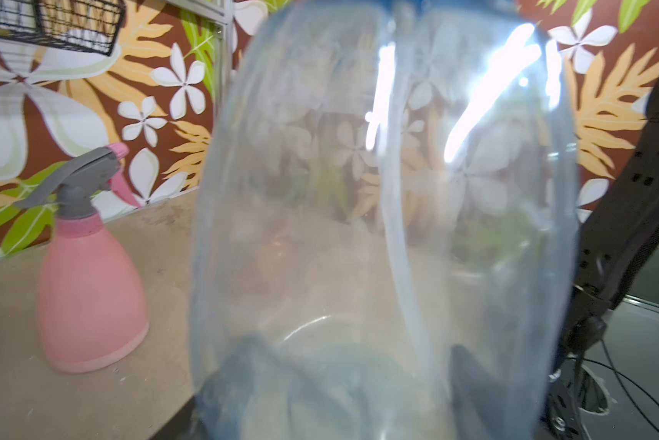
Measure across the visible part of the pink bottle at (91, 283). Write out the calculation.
Physical size ≈ 19.7 cm
Edge pixels: (70, 161), (106, 365)
Apparent size = √((106 - 70)² + (365 - 161)²) = 207 px
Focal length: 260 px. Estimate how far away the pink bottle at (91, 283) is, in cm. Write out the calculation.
Depth = focal length × physical size / apparent size = 260 × 19.7 / 207 = 24.7 cm
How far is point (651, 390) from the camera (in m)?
0.399
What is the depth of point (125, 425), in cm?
23.5
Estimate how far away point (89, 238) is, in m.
0.242
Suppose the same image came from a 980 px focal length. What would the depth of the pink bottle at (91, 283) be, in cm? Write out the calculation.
Depth = focal length × physical size / apparent size = 980 × 19.7 / 207 = 93.3 cm
